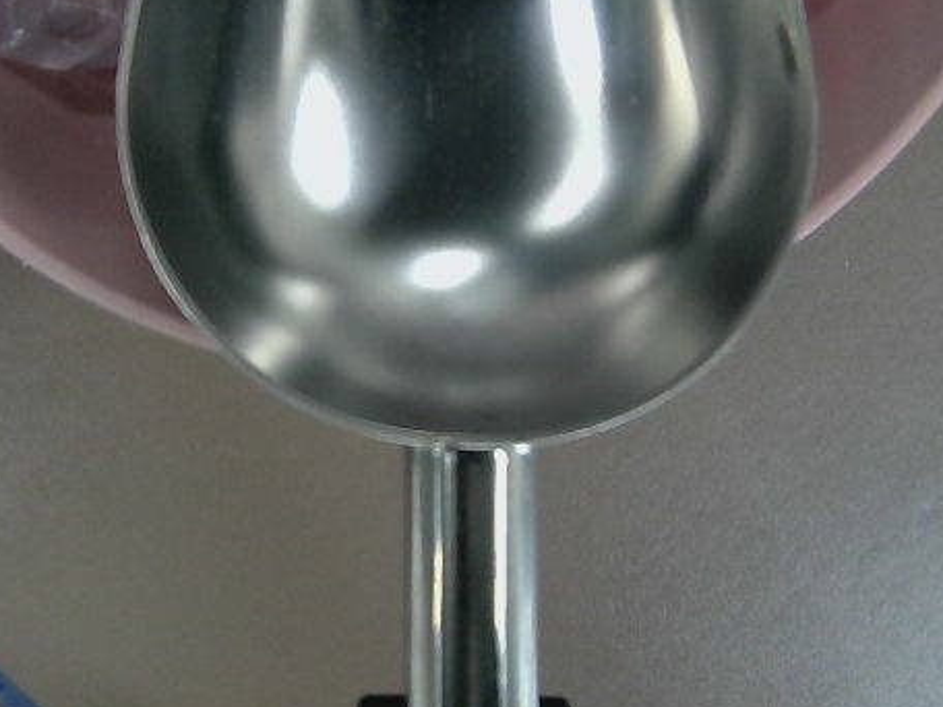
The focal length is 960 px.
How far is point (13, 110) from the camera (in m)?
0.16
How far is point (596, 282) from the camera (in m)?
0.14
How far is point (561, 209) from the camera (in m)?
0.14
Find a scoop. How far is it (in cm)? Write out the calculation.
Location: (470, 166)
Edge pixels: (143, 239), (788, 239)
Size in the image = 788 - 143 = 645 px
Physical size ≈ 9.1 cm
Distance from the camera = focal length · physical size / size in the image = 960 · 9.1 / 645 = 13.5 cm
